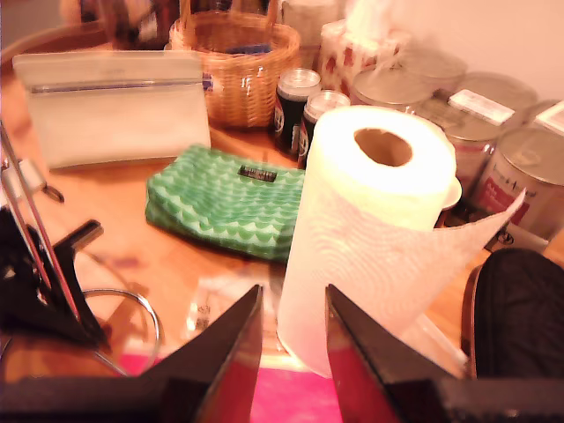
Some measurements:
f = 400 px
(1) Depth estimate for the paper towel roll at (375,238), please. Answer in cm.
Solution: 22.5cm
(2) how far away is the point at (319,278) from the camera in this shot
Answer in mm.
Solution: 280mm
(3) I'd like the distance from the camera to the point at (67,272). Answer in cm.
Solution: 33.4cm
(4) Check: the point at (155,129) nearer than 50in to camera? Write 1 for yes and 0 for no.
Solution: 1
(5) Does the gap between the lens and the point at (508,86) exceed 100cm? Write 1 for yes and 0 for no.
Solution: 0
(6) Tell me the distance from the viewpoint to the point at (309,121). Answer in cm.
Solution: 49.5cm
